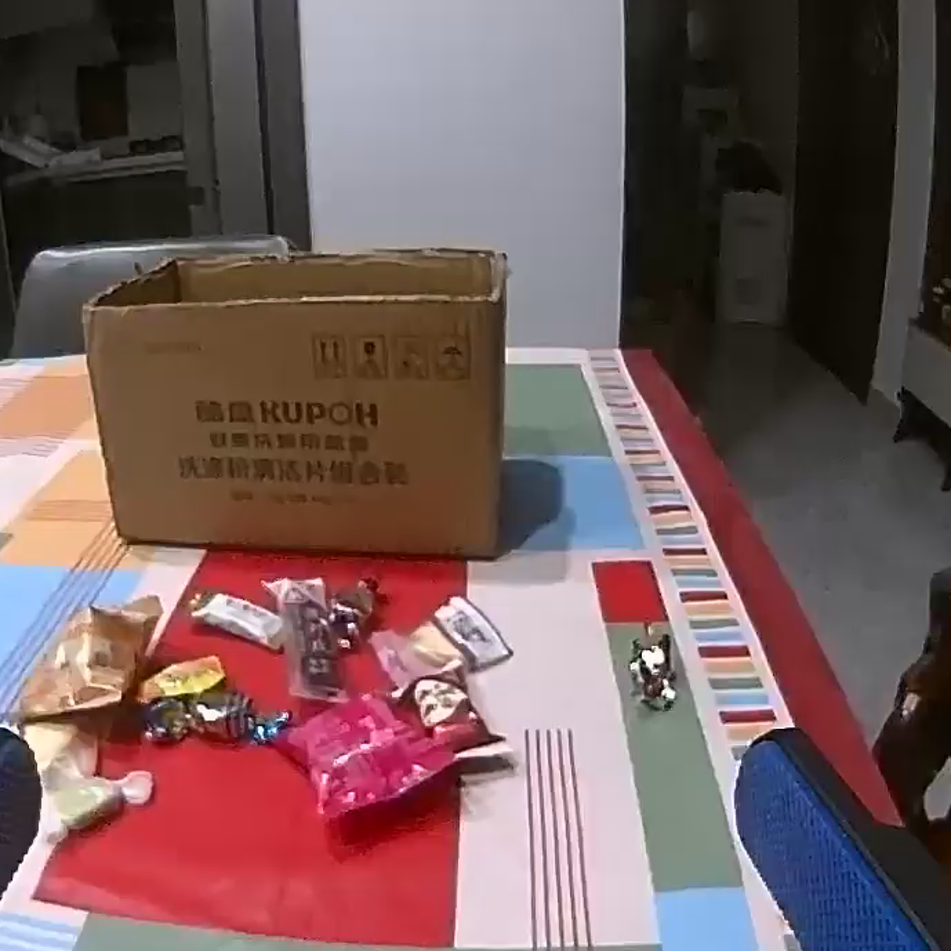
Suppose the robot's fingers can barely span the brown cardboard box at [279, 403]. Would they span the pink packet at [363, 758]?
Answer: Yes
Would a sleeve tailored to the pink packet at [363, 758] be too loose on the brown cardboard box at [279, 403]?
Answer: No
